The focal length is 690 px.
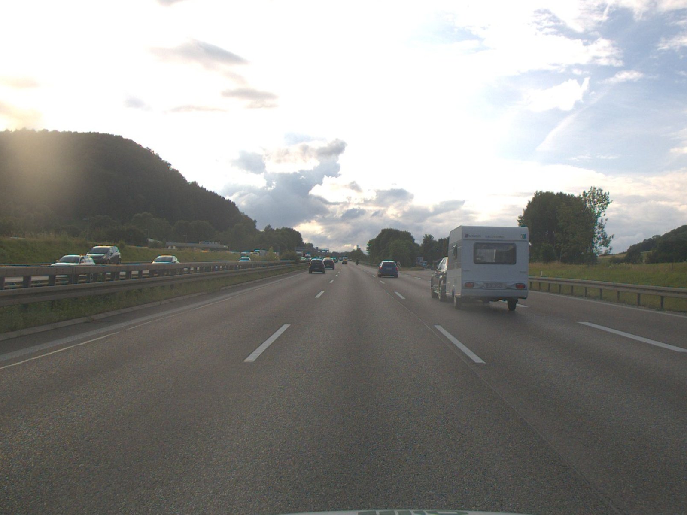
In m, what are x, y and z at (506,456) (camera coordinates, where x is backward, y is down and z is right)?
(-5.46, 1.51, 1.30)

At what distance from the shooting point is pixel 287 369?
383 inches

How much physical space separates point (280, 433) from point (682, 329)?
12.5m

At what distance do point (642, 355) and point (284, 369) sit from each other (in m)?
6.02

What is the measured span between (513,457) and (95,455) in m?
3.26

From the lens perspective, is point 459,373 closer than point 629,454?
No

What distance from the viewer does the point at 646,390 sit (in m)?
8.27

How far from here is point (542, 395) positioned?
25.9ft

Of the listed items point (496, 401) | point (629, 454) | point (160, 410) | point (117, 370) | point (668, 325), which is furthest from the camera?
point (668, 325)

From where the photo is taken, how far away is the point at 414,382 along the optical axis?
29.0 ft

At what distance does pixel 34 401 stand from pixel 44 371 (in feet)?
7.17

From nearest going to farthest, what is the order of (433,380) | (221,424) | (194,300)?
(221,424) → (433,380) → (194,300)

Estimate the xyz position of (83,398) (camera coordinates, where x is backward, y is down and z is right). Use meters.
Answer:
(-7.72, 1.47, -2.83)

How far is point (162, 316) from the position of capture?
1829 cm

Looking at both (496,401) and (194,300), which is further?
(194,300)

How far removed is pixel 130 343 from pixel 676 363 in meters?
9.16

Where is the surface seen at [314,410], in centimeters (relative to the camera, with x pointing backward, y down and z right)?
(-716, 150, -30)

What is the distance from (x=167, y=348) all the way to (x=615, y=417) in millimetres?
7698

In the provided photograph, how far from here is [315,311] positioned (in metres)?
20.3

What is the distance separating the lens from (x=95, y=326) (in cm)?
1569

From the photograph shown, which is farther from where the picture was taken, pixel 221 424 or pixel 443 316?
pixel 443 316

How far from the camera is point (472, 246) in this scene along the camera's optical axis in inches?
761

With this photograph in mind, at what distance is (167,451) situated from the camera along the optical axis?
18.3 ft
